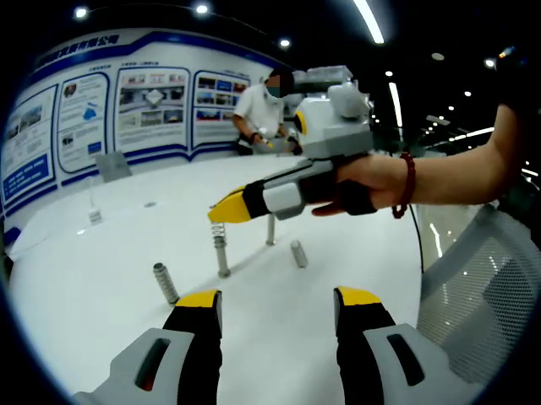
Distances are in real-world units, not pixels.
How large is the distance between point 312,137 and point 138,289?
10.89 inches

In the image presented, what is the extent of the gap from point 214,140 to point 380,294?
2563 millimetres

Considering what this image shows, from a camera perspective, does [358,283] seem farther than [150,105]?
No

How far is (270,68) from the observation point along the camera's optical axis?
2.532m

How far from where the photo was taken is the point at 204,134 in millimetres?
2161

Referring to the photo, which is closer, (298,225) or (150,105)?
(298,225)

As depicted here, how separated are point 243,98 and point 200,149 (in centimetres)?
112.3

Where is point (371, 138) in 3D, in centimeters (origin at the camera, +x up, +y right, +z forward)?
(6.7, 9.6, 14.9)

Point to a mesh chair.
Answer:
(482, 288)

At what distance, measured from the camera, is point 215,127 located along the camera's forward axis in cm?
224.5

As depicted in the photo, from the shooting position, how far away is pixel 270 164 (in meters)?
1.070

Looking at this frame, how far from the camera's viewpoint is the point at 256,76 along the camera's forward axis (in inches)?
94.16

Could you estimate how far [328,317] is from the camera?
6.38 inches

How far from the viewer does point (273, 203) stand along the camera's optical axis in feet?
0.503

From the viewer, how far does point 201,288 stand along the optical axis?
0.630ft

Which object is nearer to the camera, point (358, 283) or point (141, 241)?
point (358, 283)

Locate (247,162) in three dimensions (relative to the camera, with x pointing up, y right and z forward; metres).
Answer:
(0.275, -0.166, 1.077)

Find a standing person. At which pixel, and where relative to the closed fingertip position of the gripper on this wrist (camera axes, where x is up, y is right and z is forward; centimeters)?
(263, 110), offset (90.8, -9.9, 130.8)

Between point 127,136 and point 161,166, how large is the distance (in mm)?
618
